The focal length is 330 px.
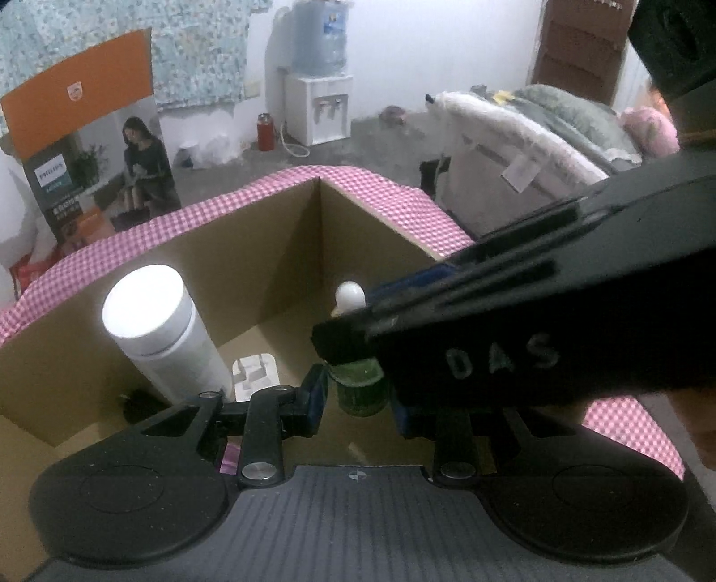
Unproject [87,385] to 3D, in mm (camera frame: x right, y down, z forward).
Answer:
(-189, 63, 169)

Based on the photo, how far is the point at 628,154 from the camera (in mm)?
575

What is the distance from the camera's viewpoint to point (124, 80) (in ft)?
1.794

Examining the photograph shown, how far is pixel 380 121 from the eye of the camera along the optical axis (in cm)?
173.5

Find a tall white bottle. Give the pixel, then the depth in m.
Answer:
[166,336], 0.143 m

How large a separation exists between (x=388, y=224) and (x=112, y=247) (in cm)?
29.4

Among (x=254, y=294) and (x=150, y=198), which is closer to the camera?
(x=254, y=294)

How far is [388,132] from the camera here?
63.74 inches

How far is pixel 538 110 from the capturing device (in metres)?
0.528

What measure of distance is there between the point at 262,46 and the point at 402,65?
799 millimetres

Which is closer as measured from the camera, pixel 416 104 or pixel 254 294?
pixel 254 294

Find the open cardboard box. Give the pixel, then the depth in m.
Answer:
(287,251), 0.224 m

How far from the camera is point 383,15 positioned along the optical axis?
4.164 ft

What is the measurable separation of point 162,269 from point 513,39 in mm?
2703

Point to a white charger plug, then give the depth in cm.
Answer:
[254,374], 17.8 cm

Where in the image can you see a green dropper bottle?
(360, 390)

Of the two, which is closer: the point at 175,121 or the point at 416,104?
the point at 175,121

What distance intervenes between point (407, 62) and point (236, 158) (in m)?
1.090

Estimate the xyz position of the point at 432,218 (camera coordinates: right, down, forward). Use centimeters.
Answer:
(8.2, -8.6, 36.5)

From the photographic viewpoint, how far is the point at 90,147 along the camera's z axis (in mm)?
595

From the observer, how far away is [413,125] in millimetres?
1729
